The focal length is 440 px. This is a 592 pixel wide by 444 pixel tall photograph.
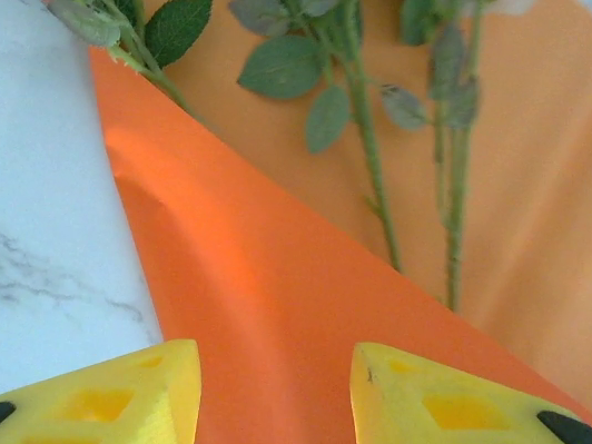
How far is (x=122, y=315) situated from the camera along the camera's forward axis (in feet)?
0.653

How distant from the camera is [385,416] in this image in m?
0.069

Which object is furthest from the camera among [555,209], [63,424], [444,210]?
[555,209]

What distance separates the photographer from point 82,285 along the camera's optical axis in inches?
7.54

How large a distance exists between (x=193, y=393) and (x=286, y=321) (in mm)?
119

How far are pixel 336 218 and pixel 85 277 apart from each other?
0.127 meters

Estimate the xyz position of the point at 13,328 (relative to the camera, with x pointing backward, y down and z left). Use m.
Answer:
(-0.183, 0.047, 0.124)

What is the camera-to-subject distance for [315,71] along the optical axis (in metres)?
0.220

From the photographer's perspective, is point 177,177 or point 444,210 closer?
point 177,177

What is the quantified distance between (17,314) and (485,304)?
0.849 ft

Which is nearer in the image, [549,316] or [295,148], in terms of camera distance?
[295,148]

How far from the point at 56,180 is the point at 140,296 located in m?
0.064

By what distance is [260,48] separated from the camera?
0.211 metres

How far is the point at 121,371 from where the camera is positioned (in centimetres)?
7.4

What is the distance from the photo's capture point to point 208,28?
0.664 ft

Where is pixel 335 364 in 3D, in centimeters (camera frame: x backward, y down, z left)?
(-21.0, 6.9, -1.9)

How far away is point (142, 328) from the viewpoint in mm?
203

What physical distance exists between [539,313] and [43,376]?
0.295 m

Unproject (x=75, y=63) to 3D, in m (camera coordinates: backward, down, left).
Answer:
(-0.184, -0.069, 0.096)

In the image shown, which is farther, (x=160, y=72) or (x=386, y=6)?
(x=386, y=6)

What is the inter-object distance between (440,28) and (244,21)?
10.8 centimetres

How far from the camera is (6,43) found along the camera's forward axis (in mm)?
174

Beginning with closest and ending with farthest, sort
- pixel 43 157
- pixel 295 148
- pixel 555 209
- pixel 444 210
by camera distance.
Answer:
1. pixel 43 157
2. pixel 295 148
3. pixel 444 210
4. pixel 555 209
